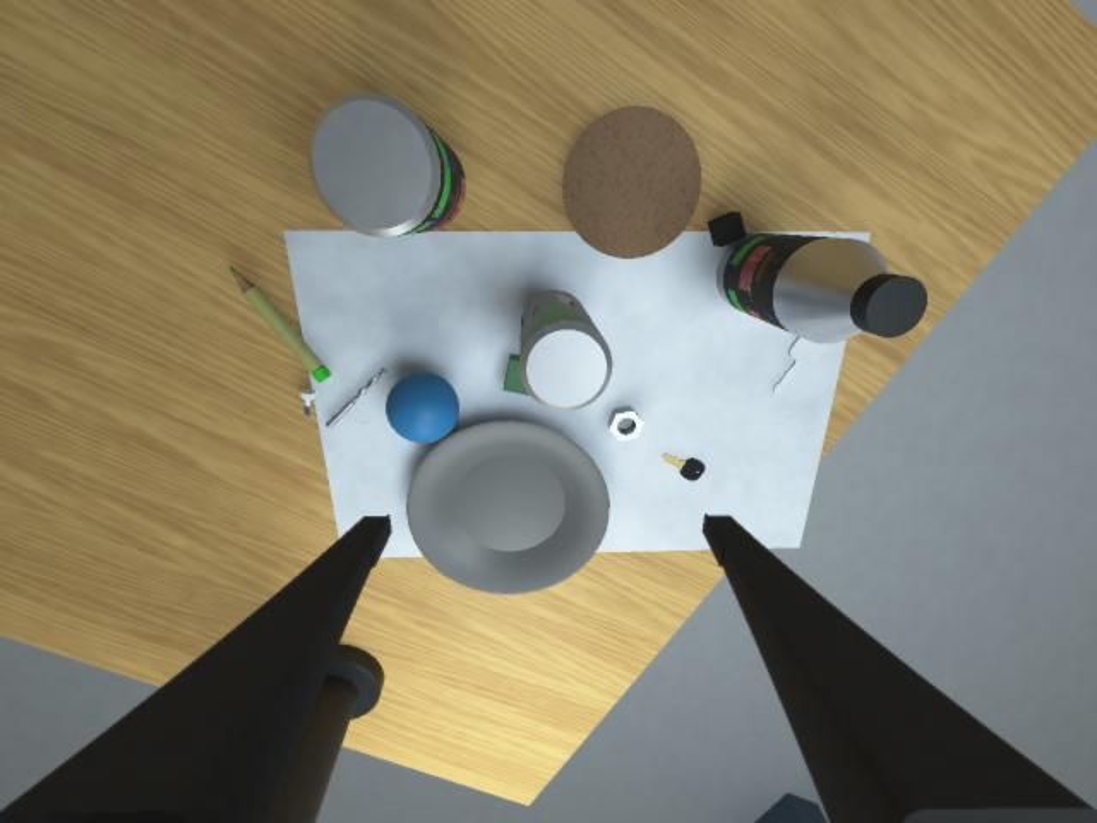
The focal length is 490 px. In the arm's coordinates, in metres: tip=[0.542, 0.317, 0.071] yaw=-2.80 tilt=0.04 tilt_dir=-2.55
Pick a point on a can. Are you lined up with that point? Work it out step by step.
Can: at (563, 352)
Spot straight below the gripper: (537, 376)
Offset right in the picture: about 0.015 m
Offset up in the picture: about 0.014 m
Picture right, in the arm's axes = (cos(yaw), sin(yaw)) = (cos(-2.80), sin(-2.80)) = (-0.942, -0.335)
Picture up, in the arm's axes = (-sin(yaw), cos(yaw)) = (0.335, -0.942)
Move = offset right * picture right + offset up * picture up = 0.015 * (-0.942, -0.335) + 0.014 * (0.335, -0.942) = (-0.009, -0.018) m
Goal = tip + move = (0.542, 0.317) + (-0.009, -0.018) = (0.533, 0.299) m
Length of the move = sqrt((-0.009)^2 + (-0.018)^2) = 0.02012 m
Lined up (within 0.02 m)? 0.02012 >= 0.02, so no
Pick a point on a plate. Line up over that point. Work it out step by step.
Plate: at (508, 508)
Spot straight below the gripper: (537, 376)
Offset right in the picture: about -0.025 m
Offset up in the picture: about -0.167 m
Picture right, in the arm's axes = (cos(yaw), sin(yaw)) = (cos(-2.80), sin(-2.80)) = (-0.942, -0.335)
Picture up, in the arm's axes = (-sin(yaw), cos(yaw)) = (0.335, -0.942)
Move = offset right * picture right + offset up * picture up = -0.025 * (-0.942, -0.335) + (-0.167) * (0.335, -0.942) = (-0.032, 0.166) m
Goal = tip + move = (0.542, 0.317) + (-0.032, 0.166) = (0.510, 0.483) m
Length of the move = sqrt((-0.032)^2 + 0.166^2) = 0.169 m
Lined up to begin with (within 0.02 m)? 0.169 >= 0.02, so no
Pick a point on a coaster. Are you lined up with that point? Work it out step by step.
Coaster: at (631, 182)
Spot straight below the gripper: (537, 376)
Offset right in the picture: about 0.072 m
Offset up in the picture: about 0.107 m
Picture right, in the arm's axes = (cos(yaw), sin(yaw)) = (cos(-2.80), sin(-2.80)) = (-0.942, -0.335)
Picture up, in the arm's axes = (-sin(yaw), cos(yaw)) = (0.335, -0.942)
Move = offset right * picture right + offset up * picture up = 0.072 * (-0.942, -0.335) + 0.107 * (0.335, -0.942) = (-0.032, -0.125) m
Goal = tip + move = (0.542, 0.317) + (-0.032, -0.125) = (0.510, 0.192) m
Length of the move = sqrt((-0.032)^2 + (-0.125)^2) = 0.129 m
Lined up (within 0.02 m)? 0.129 >= 0.02, so no
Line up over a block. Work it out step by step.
Block: at (727, 228)
Spot straight below the gripper: (537, 376)
Offset right in the picture: about 0.143 m
Offset up in the picture: about 0.076 m
Picture right, in the arm's axes = (cos(yaw), sin(yaw)) = (cos(-2.80), sin(-2.80)) = (-0.942, -0.335)
Picture up, in the arm's axes = (-sin(yaw), cos(yaw)) = (0.335, -0.942)
Move = offset right * picture right + offset up * picture up = 0.143 * (-0.942, -0.335) + 0.076 * (0.335, -0.942) = (-0.109, -0.119) m
Goal = tip + move = (0.542, 0.317) + (-0.109, -0.119) = (0.433, 0.198) m
Length of the move = sqrt((-0.109)^2 + (-0.119)^2) = 0.161 m
Lined up to begin with (within 0.02 m)? 0.161 >= 0.02, so no
